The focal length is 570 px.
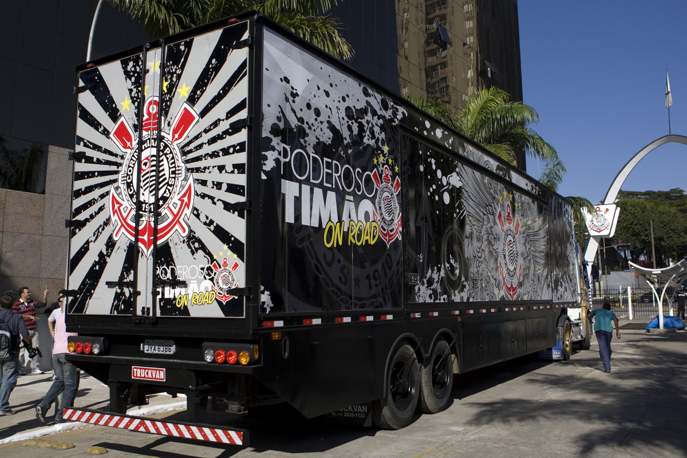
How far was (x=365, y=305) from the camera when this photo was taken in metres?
6.57

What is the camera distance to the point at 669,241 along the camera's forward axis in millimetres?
66938

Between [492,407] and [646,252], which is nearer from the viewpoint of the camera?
[492,407]

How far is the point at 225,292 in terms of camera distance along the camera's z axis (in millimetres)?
5117

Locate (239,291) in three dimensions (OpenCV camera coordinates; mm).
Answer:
(-922, 548, 5023)

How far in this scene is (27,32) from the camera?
1382 cm

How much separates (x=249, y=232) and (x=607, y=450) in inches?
179

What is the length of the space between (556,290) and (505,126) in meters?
7.18

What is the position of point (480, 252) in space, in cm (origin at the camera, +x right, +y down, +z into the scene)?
(237, 41, 988)

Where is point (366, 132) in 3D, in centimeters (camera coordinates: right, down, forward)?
(28, -117, 693)

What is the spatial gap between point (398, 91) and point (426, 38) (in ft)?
14.5

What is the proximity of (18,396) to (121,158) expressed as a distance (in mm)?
6243

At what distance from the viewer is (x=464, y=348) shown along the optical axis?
29.3ft

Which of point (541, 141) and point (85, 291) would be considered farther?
point (541, 141)

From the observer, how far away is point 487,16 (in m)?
37.7

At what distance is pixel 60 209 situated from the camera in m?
14.5

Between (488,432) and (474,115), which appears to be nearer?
(488,432)

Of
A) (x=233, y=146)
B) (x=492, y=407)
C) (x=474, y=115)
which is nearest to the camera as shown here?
(x=233, y=146)

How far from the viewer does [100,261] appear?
6.10 meters

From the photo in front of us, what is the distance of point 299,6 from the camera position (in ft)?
39.4

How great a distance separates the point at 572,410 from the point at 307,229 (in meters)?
5.31

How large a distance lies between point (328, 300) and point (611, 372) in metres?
9.29

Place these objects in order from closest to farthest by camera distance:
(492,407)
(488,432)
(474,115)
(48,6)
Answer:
1. (488,432)
2. (492,407)
3. (48,6)
4. (474,115)
